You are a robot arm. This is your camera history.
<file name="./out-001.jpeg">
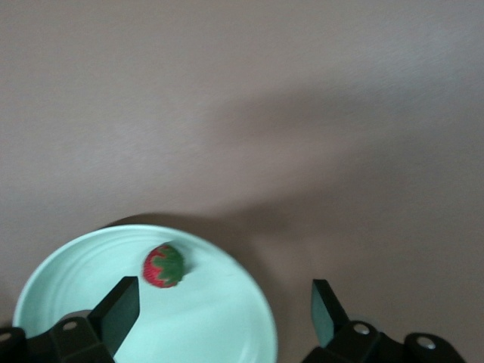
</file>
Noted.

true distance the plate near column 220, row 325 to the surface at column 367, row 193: 15.9 cm.
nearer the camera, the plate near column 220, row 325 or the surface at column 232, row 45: The surface at column 232, row 45.
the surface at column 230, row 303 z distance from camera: 23.7 cm.
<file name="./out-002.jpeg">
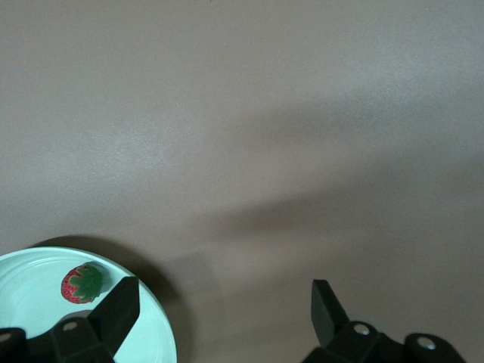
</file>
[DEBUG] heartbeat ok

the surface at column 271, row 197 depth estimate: 25.6 cm.
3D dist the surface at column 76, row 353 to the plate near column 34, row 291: 22.8 cm.
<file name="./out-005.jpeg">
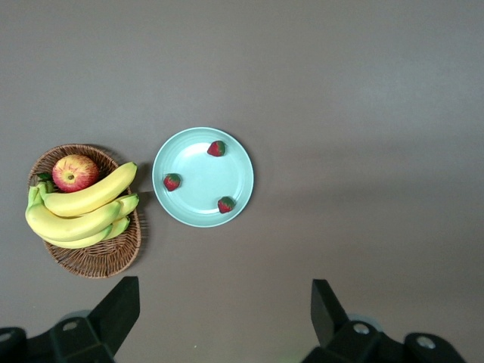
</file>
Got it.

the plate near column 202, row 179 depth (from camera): 59.3 cm.
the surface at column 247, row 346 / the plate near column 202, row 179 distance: 40.0 cm.
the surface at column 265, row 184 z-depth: 59.9 cm.
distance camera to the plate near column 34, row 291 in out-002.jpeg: 26.0 cm.
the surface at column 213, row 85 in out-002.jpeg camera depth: 24.1 cm.
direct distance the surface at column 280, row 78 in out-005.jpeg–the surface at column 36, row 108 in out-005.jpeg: 48.3 cm.
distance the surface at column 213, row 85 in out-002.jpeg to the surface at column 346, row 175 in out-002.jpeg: 13.6 cm.
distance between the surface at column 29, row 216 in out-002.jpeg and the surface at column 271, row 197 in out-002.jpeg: 21.2 cm.
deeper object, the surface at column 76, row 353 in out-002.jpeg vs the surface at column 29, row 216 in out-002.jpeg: The surface at column 29, row 216 in out-002.jpeg.
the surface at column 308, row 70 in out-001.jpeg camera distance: 21.2 cm.
